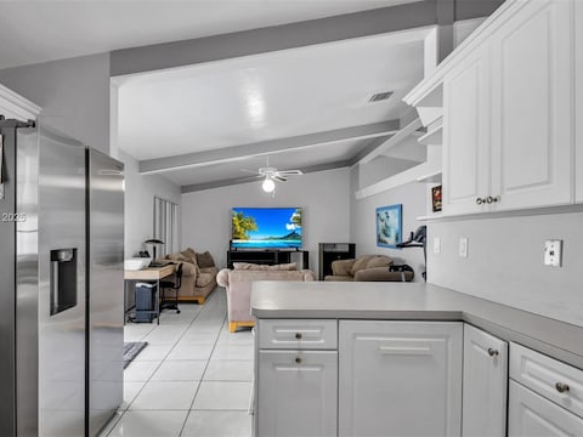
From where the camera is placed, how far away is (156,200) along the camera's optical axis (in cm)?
696

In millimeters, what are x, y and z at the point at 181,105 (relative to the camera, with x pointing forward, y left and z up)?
(3857, 1193, 1224)

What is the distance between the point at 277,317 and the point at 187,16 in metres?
2.06

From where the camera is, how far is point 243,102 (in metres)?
4.06

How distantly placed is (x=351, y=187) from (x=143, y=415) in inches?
307

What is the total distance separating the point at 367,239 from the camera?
8.19 m

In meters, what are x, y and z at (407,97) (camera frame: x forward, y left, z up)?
(2.44, -0.73, 0.78)

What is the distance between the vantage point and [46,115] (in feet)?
8.71

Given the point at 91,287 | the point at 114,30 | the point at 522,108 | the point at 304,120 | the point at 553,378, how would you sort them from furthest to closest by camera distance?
1. the point at 304,120
2. the point at 114,30
3. the point at 91,287
4. the point at 522,108
5. the point at 553,378

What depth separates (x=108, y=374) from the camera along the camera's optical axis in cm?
232

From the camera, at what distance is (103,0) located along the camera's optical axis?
2096 mm

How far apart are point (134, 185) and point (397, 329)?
16.7 feet

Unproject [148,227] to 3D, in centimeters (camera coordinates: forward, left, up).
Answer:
(638, 258, -16)

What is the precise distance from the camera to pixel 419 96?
235 cm

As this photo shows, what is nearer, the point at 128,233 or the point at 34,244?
the point at 34,244

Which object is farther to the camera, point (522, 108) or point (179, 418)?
point (179, 418)

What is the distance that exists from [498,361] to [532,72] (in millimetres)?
1090

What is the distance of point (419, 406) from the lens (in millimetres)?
1698

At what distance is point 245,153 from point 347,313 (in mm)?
4688

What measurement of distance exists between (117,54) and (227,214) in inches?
267

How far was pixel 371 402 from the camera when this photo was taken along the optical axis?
1.69 metres

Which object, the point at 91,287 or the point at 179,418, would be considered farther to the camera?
the point at 179,418

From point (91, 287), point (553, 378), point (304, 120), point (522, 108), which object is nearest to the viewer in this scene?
point (553, 378)
